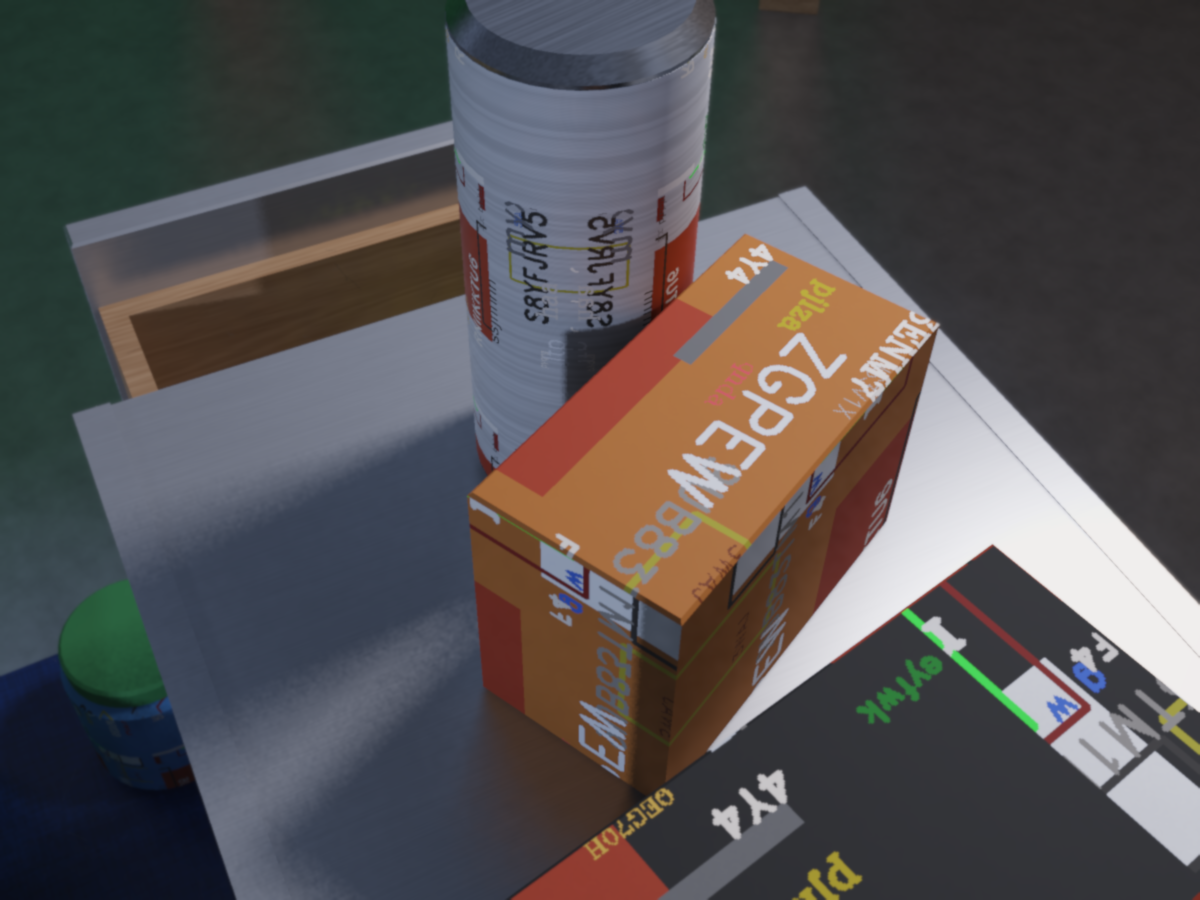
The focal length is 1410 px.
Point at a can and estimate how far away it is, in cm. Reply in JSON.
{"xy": [571, 188], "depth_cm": 27.7}
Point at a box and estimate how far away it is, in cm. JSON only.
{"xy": [693, 508], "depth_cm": 27.1}
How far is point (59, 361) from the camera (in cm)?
234.7
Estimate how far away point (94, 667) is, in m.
0.76
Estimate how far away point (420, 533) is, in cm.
35.5
